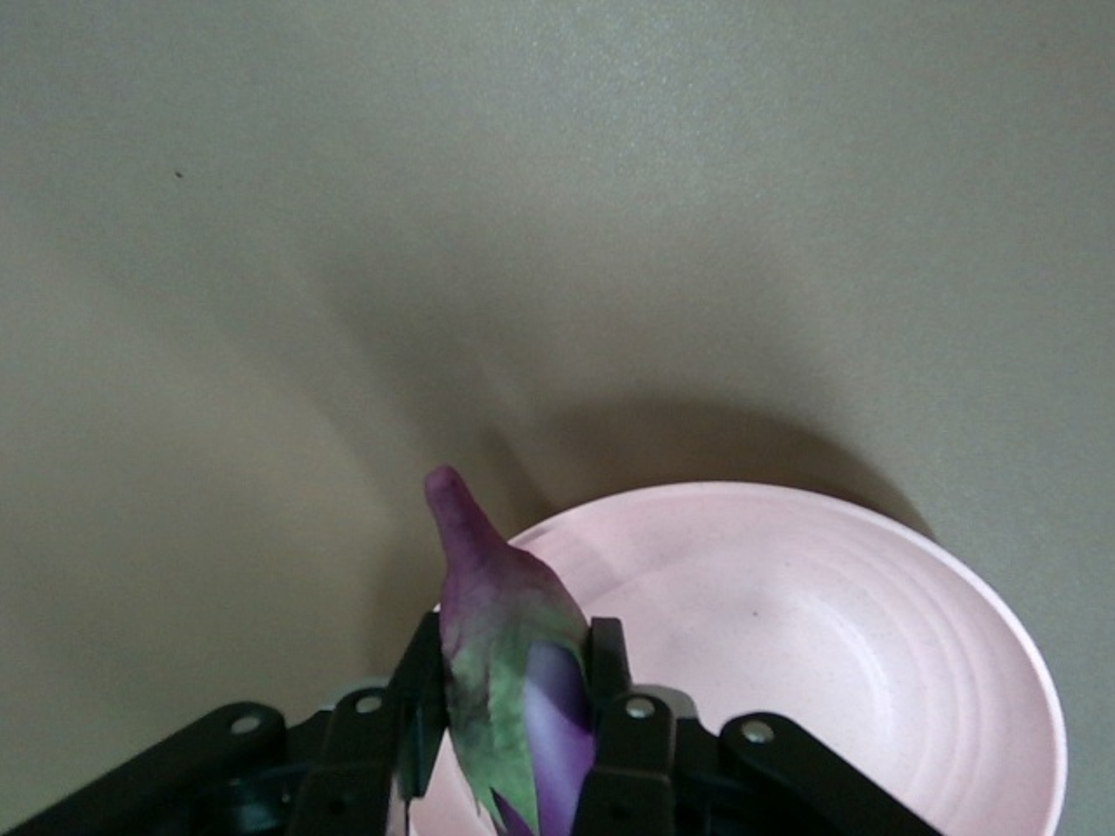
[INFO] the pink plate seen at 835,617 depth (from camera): 20.4 cm.
